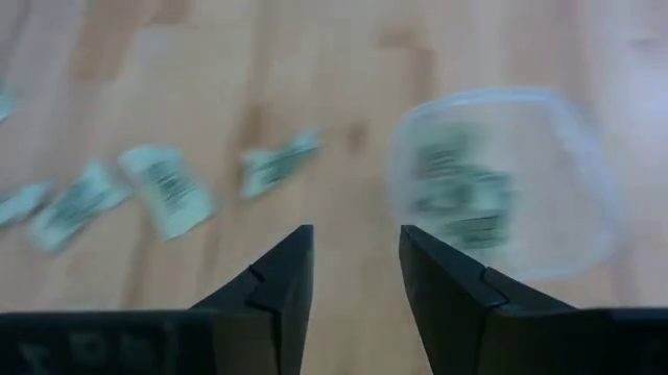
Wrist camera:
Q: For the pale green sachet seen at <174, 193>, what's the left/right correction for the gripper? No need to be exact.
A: To be in line with the pale green sachet seen at <174, 193>, the fingertips should slide 0.10m to the left.
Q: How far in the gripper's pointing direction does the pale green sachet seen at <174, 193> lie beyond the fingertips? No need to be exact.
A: Along the gripper's pointing direction, the pale green sachet seen at <174, 193> lies ahead of the fingertips by 0.09m.
